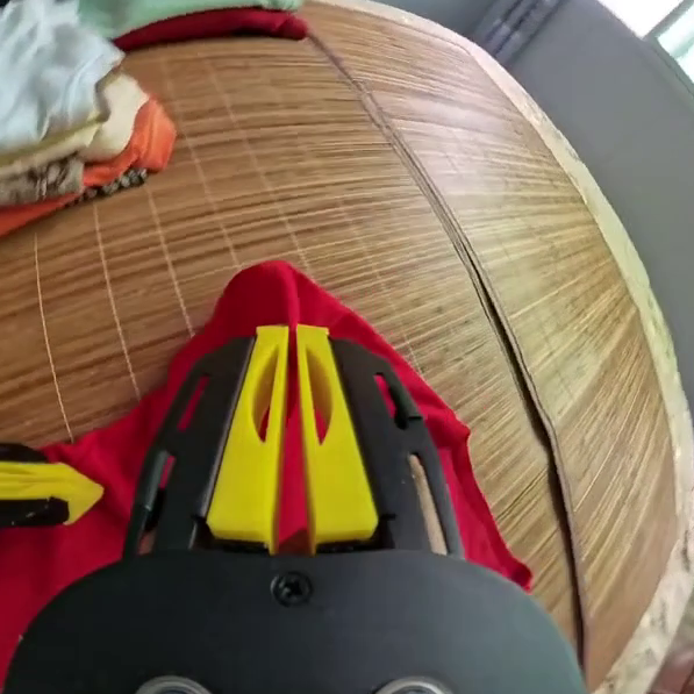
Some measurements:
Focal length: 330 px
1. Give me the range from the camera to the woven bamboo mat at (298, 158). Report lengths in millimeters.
Close to 319 millimeters.
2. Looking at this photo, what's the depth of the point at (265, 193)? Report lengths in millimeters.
Roughly 290 millimeters.
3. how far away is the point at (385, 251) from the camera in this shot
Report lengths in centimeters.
It's 32.5 centimeters away.
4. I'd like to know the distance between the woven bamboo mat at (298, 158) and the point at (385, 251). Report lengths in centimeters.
About 14.1 centimeters.
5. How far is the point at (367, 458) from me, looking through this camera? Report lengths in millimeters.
Looks like 75 millimeters.
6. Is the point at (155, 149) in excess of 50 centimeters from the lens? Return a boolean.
False
